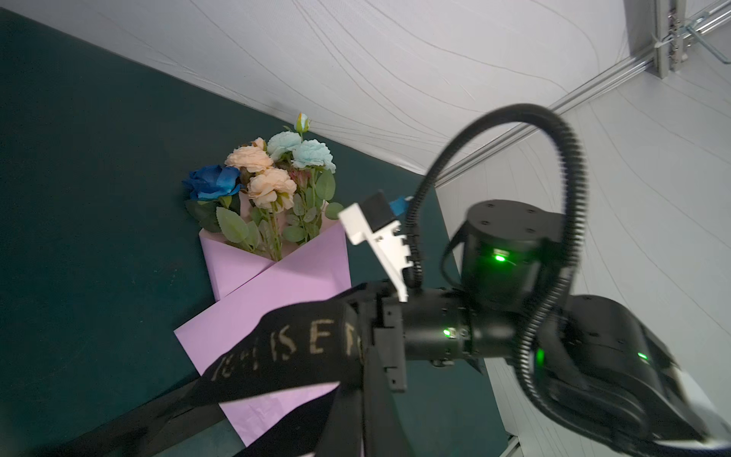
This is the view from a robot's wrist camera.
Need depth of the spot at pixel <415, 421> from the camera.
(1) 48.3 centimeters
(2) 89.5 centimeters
1
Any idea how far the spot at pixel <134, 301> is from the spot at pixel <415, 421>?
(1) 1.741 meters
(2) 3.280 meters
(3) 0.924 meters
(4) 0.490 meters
4
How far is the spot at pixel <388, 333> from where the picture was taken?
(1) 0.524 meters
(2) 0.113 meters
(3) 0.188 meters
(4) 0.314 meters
3
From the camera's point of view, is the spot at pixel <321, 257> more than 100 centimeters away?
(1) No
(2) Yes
1
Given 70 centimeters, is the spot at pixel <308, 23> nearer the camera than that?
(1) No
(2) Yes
2
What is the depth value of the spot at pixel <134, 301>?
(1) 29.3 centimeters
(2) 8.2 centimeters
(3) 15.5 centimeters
1
